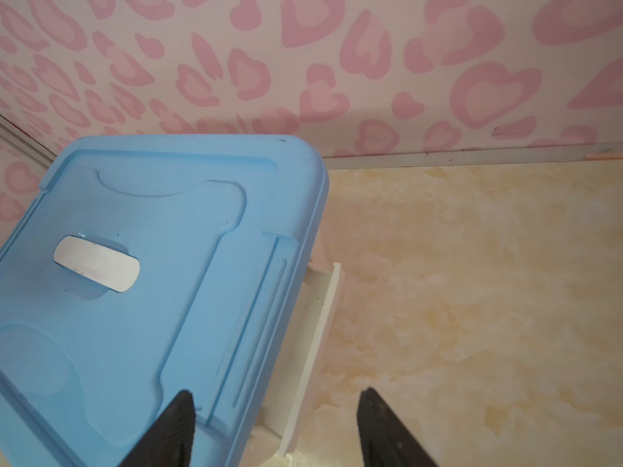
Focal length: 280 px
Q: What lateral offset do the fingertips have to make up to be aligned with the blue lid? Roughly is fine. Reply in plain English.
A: I need to move sideways to line up with the blue lid, and the move is 13 cm to the left.
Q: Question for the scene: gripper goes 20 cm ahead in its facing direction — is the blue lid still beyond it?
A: No.
